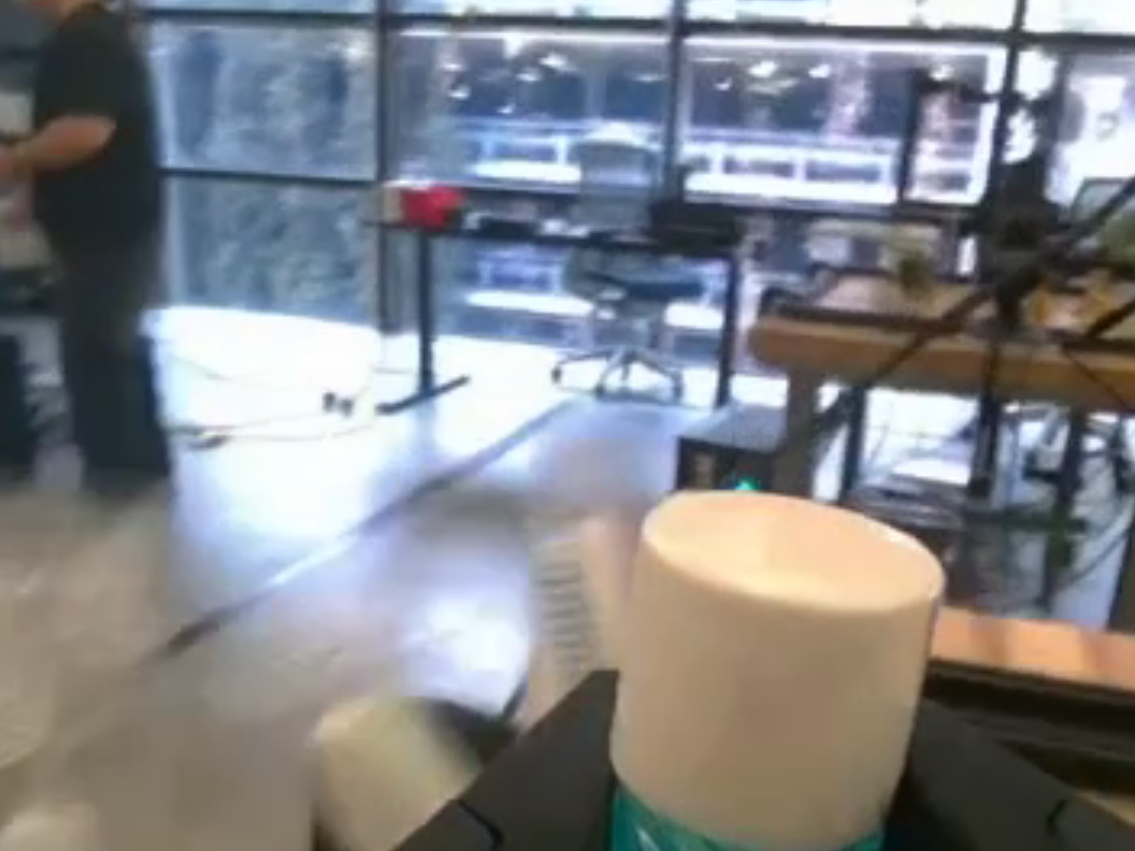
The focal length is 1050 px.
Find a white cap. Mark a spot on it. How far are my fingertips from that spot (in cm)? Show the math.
Where the fingertips would meet: at (735, 695), depth ≈ 11.0 cm
White cap: at (785, 594), depth ≈ 7.1 cm
Ahead = object depth - fingertip depth = 7.1 - 11.0 = -3.9 cm
Right of the fingertips ≈ 0.0 cm
Down from the fingertips ≈ -1.3 cm
Straight-line distance = sqrt(ahead^2 + right^2 + down^2) = sqrt((-3.9)^2 + 0.0^2 + (-1.3)^2) = 4.1 cm
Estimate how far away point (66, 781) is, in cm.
182.2
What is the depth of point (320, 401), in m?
4.37
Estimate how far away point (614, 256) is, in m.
4.36
